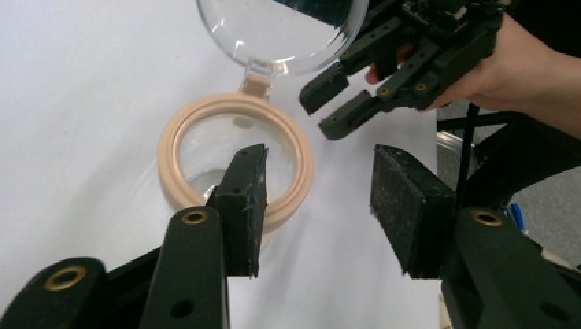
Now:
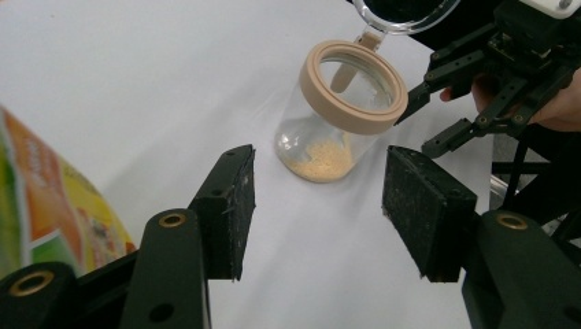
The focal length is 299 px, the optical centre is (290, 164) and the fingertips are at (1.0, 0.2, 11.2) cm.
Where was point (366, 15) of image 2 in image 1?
[241, 55]
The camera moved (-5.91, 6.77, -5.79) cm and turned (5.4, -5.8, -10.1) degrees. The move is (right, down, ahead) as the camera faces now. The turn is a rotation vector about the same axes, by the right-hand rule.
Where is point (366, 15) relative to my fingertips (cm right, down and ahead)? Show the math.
Same point in image 1: (241, 55)
Lens distortion: small
Without the rotation = (241, 55) rotated by (-5.4, 5.8, 10.1) degrees = (289, 83)
Shift in x = 289 - 366 = -77 px
Pixels from centre = 289 - 290 = -1 px
Depth = (focal length * move right - pixels from centre * move ahead) / shift = (299 * (-5.91) - (-1) * (-5.79)) / (-77) = (-1767.09 - 5.79) / (-77) = -1772.88 / (-77) = 23.0 cm
Right of the camera = (x - centre x) * depth / focal length = (366 - 290) * 23.0 / 299 = 5.8 cm
Down from the camera = (y - centre y) * depth / focal length = (15 - 164) * 23.0 / 299 = -11.5 cm
Offset = (right, down, depth) - fingertips = (5.8, -11.5, 23.0) - (1.0, 0.2, 11.2) = (4.8, -11.7, 11.8) cm
Would closing now pinch that exact spot? no
